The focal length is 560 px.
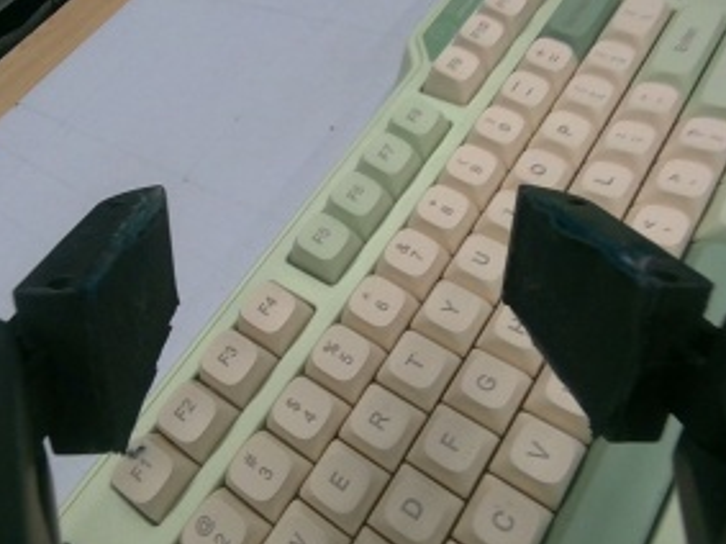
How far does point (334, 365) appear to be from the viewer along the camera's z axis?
156 mm

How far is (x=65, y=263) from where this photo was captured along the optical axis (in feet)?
0.249

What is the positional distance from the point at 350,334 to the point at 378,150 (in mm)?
67

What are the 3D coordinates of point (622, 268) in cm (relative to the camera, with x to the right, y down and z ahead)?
(3.6, -0.1, 8.2)

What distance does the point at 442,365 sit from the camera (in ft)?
0.511

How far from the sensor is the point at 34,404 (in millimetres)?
68

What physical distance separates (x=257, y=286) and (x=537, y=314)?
0.297 feet

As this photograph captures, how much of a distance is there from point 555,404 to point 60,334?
0.389 feet

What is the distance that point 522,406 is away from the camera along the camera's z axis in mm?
153

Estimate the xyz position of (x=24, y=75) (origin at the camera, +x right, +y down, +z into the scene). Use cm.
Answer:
(-23.3, -13.5, 35.9)

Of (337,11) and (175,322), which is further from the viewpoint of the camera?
(337,11)

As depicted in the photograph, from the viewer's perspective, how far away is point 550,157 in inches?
7.25

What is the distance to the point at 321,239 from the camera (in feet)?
0.575

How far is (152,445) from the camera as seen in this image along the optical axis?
0.149m

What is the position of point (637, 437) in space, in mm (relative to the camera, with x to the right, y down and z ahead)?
(40, 24, 86)

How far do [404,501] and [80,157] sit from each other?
240 mm

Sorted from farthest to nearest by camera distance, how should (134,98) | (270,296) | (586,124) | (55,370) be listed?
1. (134,98)
2. (586,124)
3. (270,296)
4. (55,370)

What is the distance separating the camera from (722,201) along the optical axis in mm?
170

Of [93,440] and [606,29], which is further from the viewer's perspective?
[606,29]

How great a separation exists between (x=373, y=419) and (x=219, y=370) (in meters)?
0.046

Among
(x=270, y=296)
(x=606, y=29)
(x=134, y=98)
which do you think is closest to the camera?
(x=270, y=296)

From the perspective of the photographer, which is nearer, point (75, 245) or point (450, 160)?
point (75, 245)
